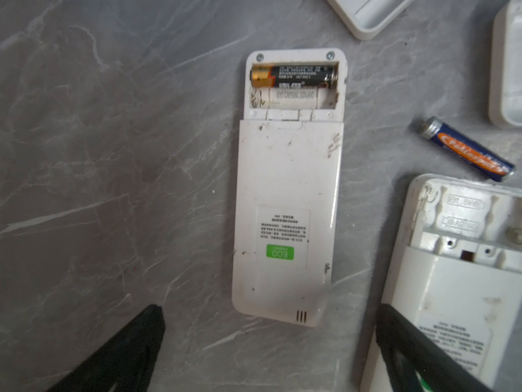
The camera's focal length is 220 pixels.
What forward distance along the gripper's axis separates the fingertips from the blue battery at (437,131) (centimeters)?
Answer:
~4.6 cm
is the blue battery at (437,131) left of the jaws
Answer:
Nope
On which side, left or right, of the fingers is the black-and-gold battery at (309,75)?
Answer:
Right
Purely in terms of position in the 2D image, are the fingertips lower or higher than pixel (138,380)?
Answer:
Higher
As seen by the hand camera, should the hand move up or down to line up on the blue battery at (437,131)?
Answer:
Up
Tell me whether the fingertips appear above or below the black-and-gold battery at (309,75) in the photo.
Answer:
Below
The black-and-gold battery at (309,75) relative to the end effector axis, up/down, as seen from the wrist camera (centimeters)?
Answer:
Up 8.7 cm
